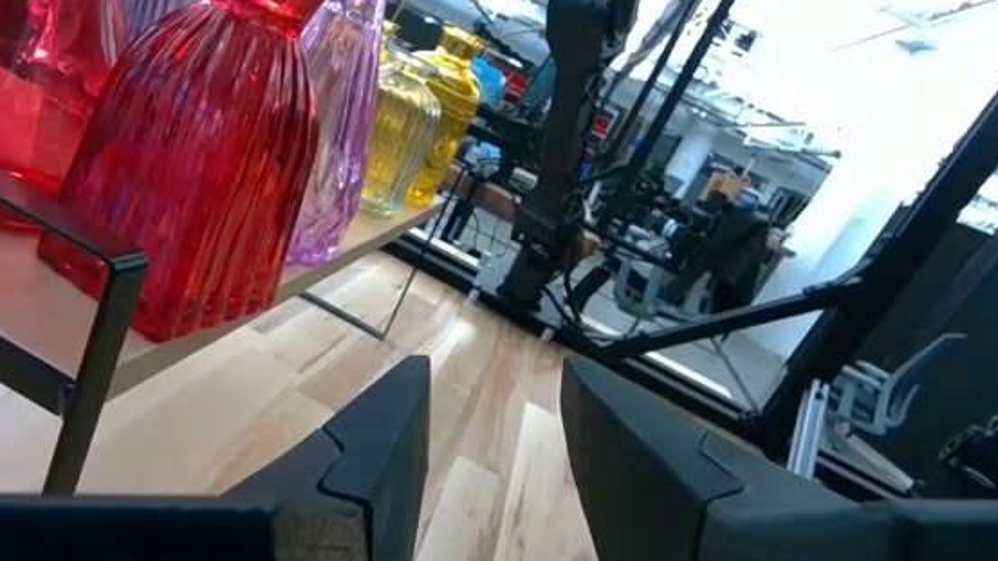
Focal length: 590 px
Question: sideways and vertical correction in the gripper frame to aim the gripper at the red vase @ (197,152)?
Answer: left by 7.8cm; up by 3.5cm

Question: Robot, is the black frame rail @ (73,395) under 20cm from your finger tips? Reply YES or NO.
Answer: YES

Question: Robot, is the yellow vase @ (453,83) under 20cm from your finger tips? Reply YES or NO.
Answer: NO

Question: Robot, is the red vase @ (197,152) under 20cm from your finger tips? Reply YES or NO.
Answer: YES

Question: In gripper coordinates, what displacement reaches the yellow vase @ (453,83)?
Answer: left by 1.0cm; up by 4.6cm; forward by 31.8cm

